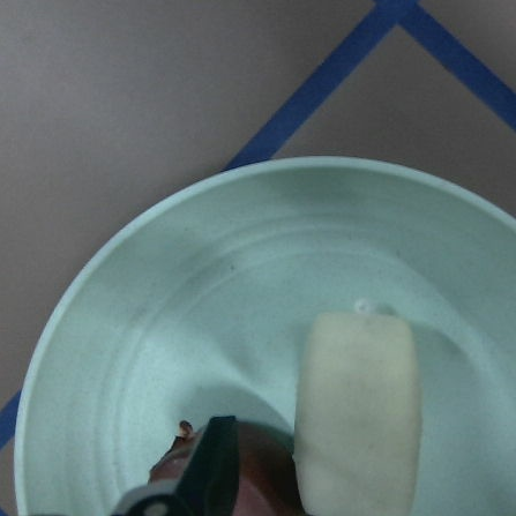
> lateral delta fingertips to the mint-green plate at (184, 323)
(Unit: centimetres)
6.6cm to the left, more or less.
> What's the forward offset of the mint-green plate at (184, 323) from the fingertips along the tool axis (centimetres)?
3.2cm.
